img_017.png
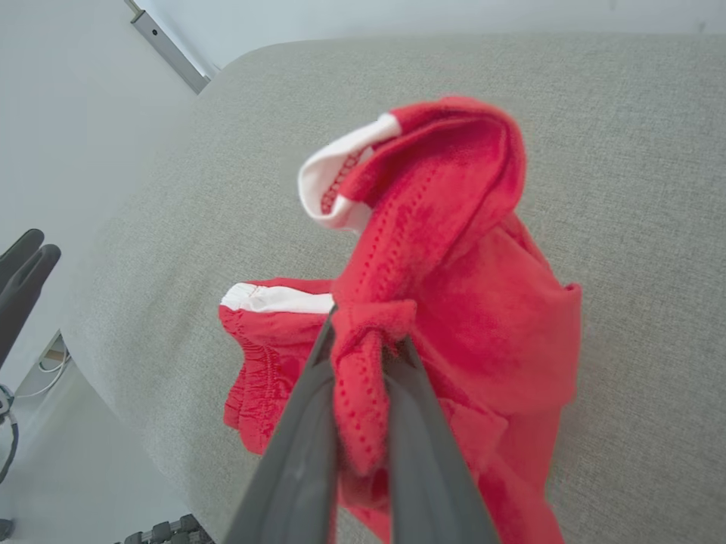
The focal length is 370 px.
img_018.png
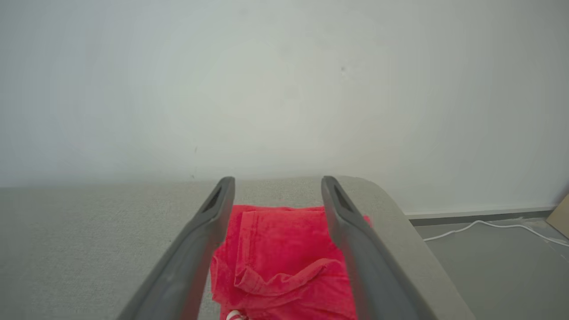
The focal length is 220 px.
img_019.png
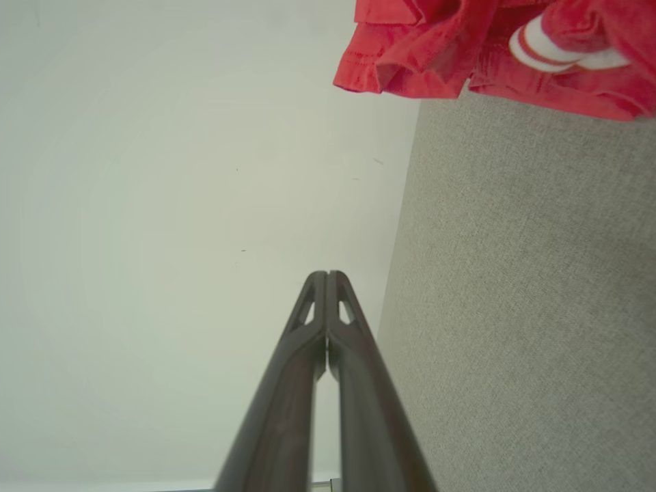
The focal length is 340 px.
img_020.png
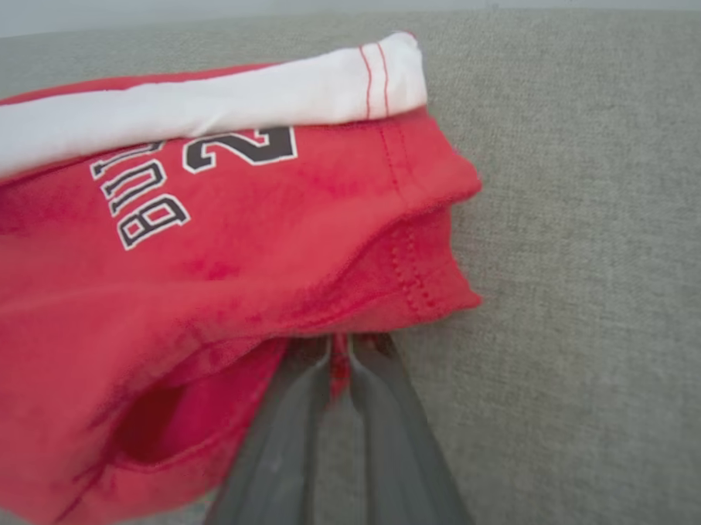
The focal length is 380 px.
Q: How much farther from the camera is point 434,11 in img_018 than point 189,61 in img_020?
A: 251 millimeters
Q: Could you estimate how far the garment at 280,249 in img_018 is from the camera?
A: 219 millimeters
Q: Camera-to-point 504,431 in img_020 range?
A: 84 millimeters
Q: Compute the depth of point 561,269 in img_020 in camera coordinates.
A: 98 millimeters
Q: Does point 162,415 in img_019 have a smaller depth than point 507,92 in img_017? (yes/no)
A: No
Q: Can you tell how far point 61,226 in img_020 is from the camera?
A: 117 millimeters
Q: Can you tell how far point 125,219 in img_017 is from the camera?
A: 447 millimeters
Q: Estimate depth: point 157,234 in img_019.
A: 592 millimeters
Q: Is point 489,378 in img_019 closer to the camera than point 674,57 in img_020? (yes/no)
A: No
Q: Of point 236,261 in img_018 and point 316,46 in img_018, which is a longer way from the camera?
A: Point 316,46 in img_018
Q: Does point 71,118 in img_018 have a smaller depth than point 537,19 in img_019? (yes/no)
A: No
